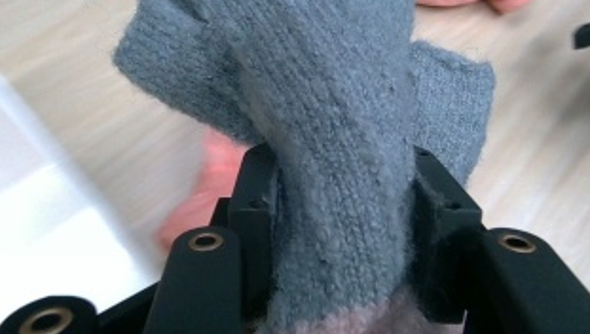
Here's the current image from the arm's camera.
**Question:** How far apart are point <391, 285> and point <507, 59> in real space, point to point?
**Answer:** 40.6 cm.

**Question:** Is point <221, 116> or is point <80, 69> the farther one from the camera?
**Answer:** Point <80, 69>.

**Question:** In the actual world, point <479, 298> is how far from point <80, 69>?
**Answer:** 35.1 cm.

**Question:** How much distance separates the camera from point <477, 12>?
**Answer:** 43.2 cm.

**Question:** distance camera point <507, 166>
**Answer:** 35.6 cm.

